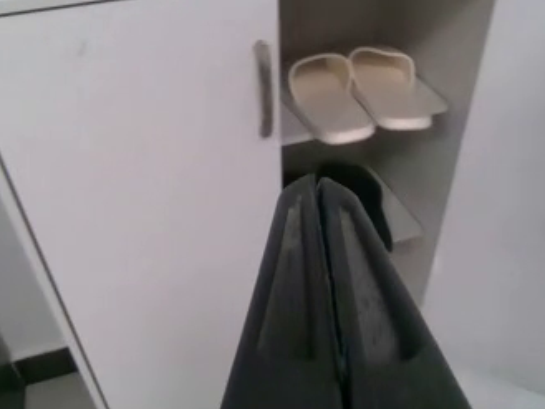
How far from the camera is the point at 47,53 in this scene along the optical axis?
430 mm

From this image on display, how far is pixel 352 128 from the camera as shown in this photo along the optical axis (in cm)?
63.2

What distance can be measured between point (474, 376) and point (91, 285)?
778 millimetres

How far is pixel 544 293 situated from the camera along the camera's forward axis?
0.730 metres

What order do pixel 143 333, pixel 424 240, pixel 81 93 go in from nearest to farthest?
pixel 81 93 < pixel 143 333 < pixel 424 240

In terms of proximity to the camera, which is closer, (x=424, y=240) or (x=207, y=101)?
(x=207, y=101)

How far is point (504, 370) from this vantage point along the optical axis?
2.750ft

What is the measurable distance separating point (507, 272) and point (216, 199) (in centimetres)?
42.9

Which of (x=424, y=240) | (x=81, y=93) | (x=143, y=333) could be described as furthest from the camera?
(x=424, y=240)

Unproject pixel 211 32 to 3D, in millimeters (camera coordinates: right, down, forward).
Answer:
(-52, -148, 464)

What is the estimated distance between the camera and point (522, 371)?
82.5cm

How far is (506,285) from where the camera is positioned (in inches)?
29.40

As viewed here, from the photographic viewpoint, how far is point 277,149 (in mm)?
559

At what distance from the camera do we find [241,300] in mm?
681

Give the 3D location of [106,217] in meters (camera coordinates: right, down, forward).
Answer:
(-0.167, 0.014, 0.541)

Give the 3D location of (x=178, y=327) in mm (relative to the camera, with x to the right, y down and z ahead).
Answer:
(-119, 156, 676)

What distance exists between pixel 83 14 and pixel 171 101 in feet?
0.342

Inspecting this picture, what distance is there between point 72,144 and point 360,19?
506 millimetres

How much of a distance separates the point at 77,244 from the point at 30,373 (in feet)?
2.076

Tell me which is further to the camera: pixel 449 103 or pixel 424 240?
pixel 424 240

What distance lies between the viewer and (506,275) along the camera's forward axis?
0.738 metres

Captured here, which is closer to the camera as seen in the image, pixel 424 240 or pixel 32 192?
pixel 32 192

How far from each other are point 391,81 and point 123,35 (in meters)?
0.396
